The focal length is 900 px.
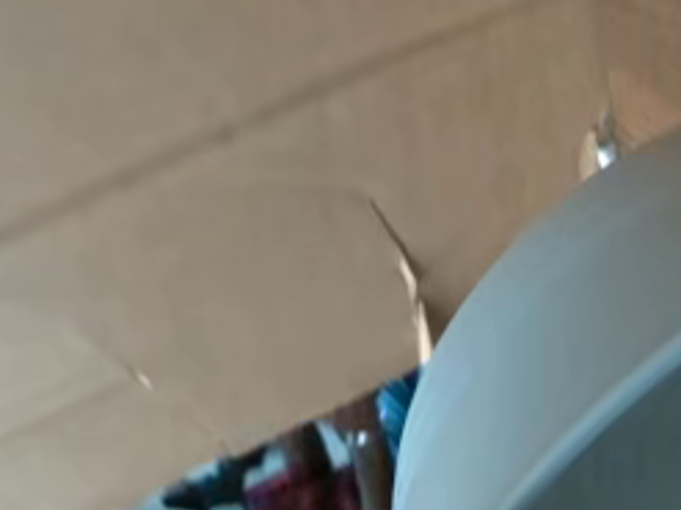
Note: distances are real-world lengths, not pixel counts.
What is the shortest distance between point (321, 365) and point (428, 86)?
0.135 metres

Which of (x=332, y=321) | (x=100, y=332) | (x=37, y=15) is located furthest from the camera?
(x=332, y=321)

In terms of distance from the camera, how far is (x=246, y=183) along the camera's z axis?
35.4 cm

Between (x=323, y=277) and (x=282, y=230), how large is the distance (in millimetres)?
31

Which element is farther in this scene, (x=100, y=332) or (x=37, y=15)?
(x=100, y=332)

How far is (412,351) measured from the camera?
426 millimetres

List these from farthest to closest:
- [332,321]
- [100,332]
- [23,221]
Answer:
[332,321] > [100,332] > [23,221]

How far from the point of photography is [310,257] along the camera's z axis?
0.380m

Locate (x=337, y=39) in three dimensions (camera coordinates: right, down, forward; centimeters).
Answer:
(0.0, -8.0, 34.0)

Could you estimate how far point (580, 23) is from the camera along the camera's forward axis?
0.374 m

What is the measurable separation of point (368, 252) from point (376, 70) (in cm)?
8.0

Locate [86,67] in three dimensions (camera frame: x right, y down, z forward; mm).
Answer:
(-86, -63, 313)

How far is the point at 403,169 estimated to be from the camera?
377 mm

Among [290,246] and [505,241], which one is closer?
[290,246]

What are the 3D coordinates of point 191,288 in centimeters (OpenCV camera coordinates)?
(-6.0, 1.4, 36.8)

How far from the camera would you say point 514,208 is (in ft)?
1.338

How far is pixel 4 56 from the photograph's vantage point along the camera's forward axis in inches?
11.90

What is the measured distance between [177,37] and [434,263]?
0.154 m

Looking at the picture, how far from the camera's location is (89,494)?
0.401 m

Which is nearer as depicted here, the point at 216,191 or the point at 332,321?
the point at 216,191

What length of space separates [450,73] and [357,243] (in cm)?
8.1

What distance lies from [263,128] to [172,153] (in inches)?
1.39

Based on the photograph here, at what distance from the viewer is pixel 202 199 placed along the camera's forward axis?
351 mm
